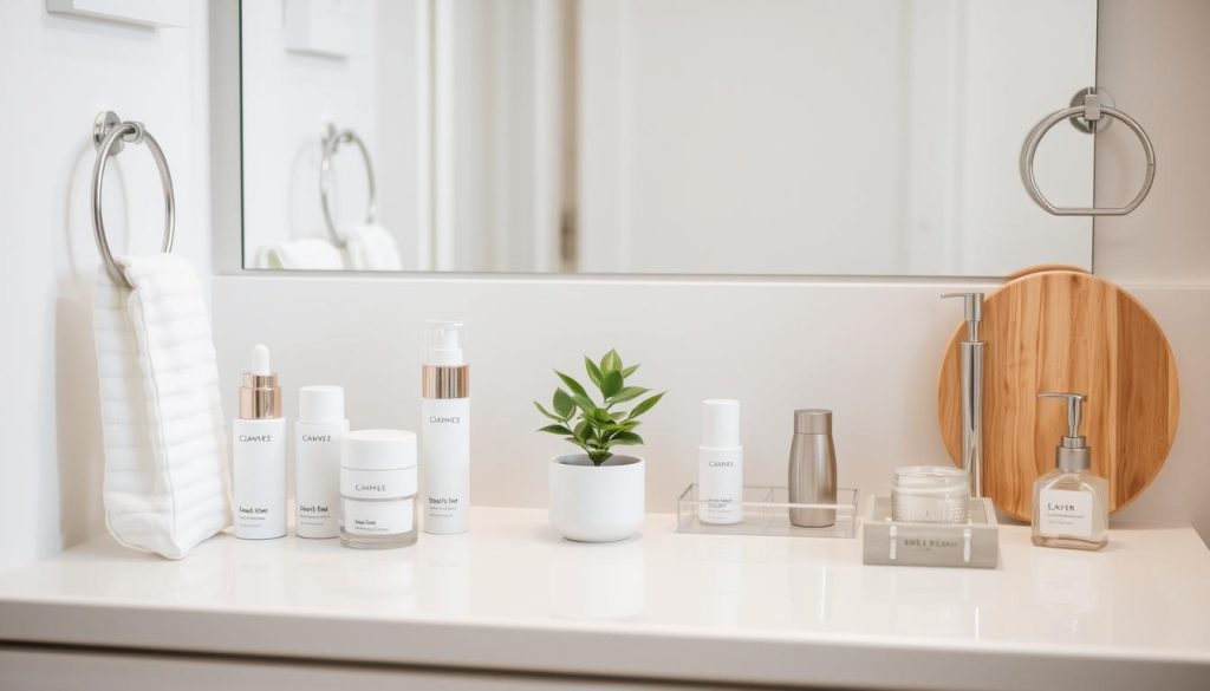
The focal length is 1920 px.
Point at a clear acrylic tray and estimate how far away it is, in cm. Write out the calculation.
Pixel: (768, 513)
Endpoints: (676, 513), (856, 515)
Apparent size = √((856 − 676)² + (515 − 513)²) = 180 px
Physical size ≈ 14.4 cm
Depth = focal length × physical size / apparent size = 1920 × 14.4 / 180 = 153.6 cm
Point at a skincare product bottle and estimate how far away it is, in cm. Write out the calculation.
Pixel: (444, 431)
Endpoints: (444, 323), (447, 533)
Apparent size = √((447 − 444)² + (533 − 323)²) = 210 px
Physical size ≈ 16.6 cm
Depth = focal length × physical size / apparent size = 1920 × 16.6 / 210 = 151.8 cm
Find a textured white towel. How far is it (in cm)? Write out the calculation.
Pixel: (158, 409)
Endpoints: (147, 256), (173, 556)
Apparent size = √((173 − 147)² + (556 − 256)²) = 301 px
Physical size ≈ 22.8 cm
Depth = focal length × physical size / apparent size = 1920 × 22.8 / 301 = 145.4 cm
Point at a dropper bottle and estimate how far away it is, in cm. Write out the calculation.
Pixel: (260, 452)
Endpoints: (260, 344), (260, 538)
Apparent size = 538 − 344 = 194 px
Physical size ≈ 15.1 cm
Depth = focal length × physical size / apparent size = 1920 × 15.1 / 194 = 149.4 cm
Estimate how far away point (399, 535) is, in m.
1.472
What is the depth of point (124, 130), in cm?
149.6
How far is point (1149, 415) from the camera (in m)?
1.527
